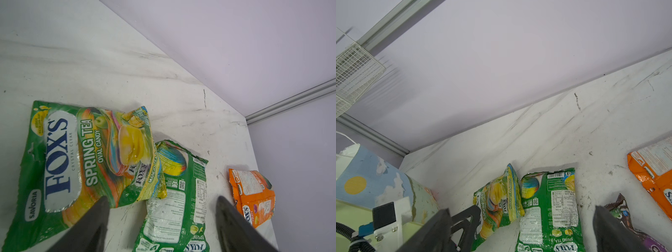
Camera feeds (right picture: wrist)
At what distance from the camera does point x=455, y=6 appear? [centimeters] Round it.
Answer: I'd say 40 cm.
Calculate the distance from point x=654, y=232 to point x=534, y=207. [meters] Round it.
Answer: ~0.20 m
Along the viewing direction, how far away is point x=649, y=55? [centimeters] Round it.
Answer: Roughly 43 cm from the viewpoint.
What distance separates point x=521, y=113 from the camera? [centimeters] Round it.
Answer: I'd estimate 57 cm.
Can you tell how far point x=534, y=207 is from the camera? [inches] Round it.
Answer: The camera is 13 in from point x=534, y=207.
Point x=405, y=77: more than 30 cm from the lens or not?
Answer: yep
